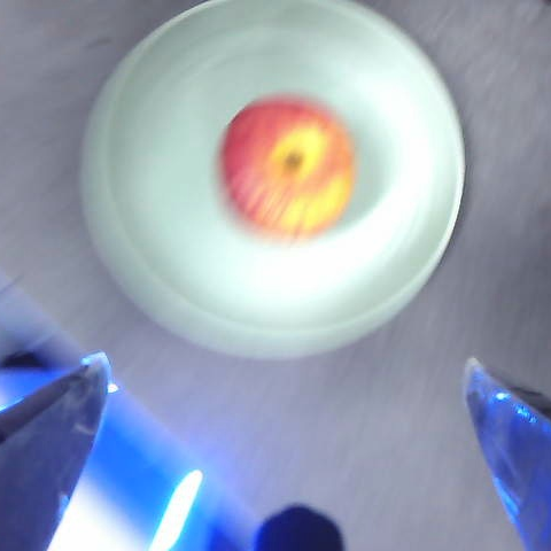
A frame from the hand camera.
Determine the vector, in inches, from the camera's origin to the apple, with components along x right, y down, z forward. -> -0.1, -2.1, 9.5
